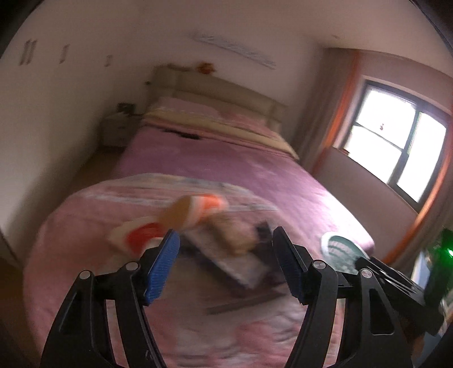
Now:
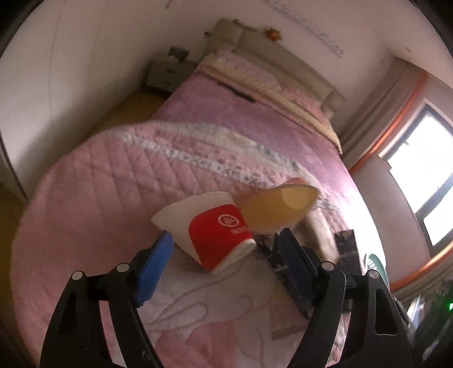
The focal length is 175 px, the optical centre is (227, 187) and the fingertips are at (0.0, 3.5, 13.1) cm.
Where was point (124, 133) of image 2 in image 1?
[87, 192]
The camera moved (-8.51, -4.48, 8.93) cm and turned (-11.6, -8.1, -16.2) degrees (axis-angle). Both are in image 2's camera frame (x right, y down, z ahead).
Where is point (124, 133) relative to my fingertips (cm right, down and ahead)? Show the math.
Match in image 1: (87, 192)
Lens distortion: too large to triangulate
Estimated depth ≈ 20.2 cm
Right of the camera ≈ -14.1 cm
Down from the camera ≈ -7.5 cm
From the fingertips = (right, down, depth) − fingertips = (-14.1, -7.5, 20.2) − (0.0, 3.5, 13.1) = (-14.1, -11.0, 7.1) cm
If I closed now, would that point be between the fingertips? no
